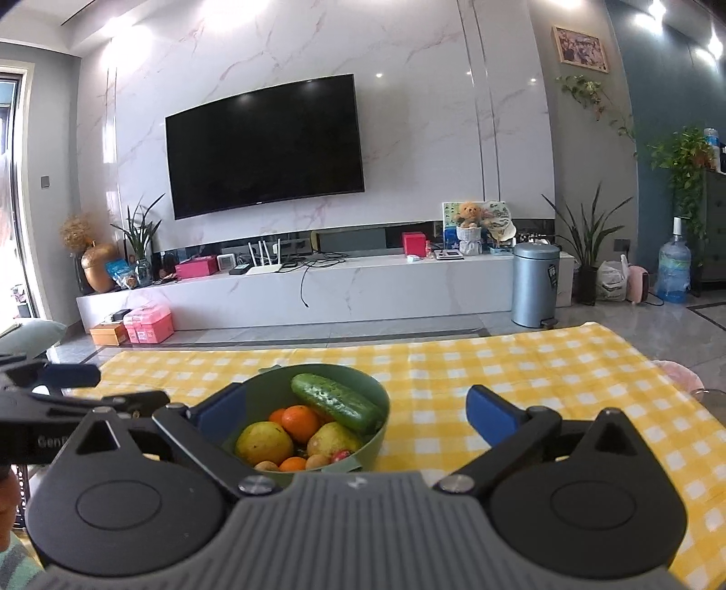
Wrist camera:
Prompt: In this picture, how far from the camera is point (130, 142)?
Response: Around 181.4 cm

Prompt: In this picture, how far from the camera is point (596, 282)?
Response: Around 172.0 cm

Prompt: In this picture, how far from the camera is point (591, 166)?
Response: Around 169.8 cm

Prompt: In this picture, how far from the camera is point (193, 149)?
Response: Around 174.7 cm

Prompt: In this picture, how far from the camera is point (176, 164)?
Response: Around 178.0 cm

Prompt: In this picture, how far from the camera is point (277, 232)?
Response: Around 198.8 cm

